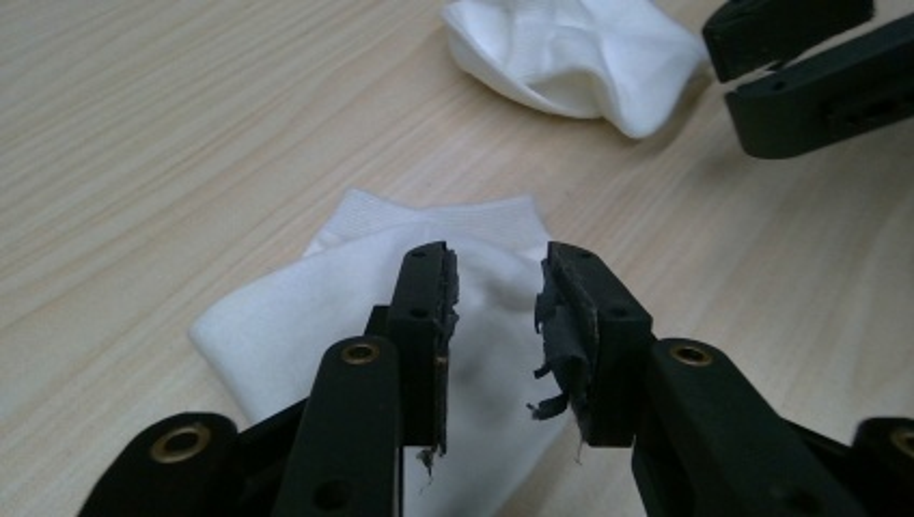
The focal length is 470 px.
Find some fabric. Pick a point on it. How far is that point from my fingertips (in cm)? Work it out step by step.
Where the fingertips would meet: at (497, 289), depth ~ 11.4 cm
Fabric: at (589, 59), depth ~ 15.4 cm
Forward = object depth - fingertip depth = 15.4 - 11.4 = 4.0 cm
Right of the fingertips ~ 3.4 cm
Down from the fingertips ~ -7.4 cm
Total distance = sqrt(forward**2 + right**2 + down**2) = sqrt(4.0**2 + 3.4**2 + (-7.4)**2) = 9.1 cm
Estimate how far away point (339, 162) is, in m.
0.17
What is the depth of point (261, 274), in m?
0.14
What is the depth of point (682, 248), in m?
0.15
